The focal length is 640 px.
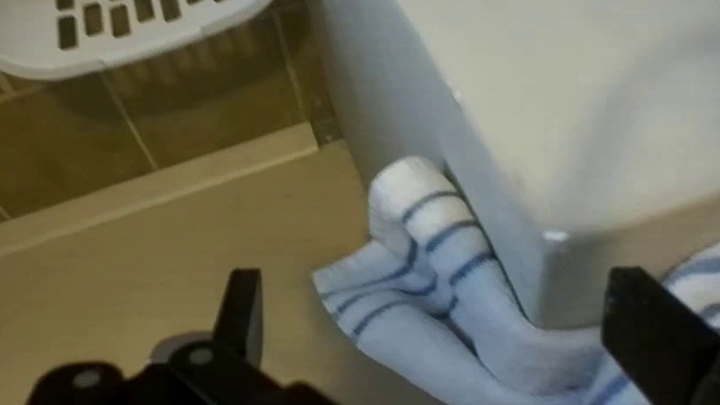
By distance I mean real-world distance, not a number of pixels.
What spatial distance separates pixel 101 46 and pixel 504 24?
0.532 meters

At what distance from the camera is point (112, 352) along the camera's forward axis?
0.968 metres

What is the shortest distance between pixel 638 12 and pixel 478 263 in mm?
160

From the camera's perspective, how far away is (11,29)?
742 millimetres

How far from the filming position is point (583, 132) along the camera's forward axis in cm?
31.1

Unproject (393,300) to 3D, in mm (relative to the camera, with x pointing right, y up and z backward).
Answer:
(23, -69, -454)

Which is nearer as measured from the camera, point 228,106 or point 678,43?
point 678,43

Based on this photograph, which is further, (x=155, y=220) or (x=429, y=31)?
(x=155, y=220)

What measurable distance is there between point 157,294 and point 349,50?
0.557m

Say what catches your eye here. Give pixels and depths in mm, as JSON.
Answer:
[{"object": "towel", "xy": [505, 343], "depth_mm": 353}]

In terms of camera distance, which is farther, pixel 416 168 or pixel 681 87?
pixel 416 168

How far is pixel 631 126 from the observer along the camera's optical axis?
0.308m

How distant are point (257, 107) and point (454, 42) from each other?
31.22 inches

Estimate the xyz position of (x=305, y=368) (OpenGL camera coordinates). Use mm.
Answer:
(-78, -236, -905)

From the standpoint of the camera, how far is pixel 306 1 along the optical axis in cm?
97.9

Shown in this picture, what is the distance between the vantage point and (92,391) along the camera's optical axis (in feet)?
0.332

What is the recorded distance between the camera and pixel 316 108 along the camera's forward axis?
1162mm

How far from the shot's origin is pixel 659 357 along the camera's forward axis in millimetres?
140
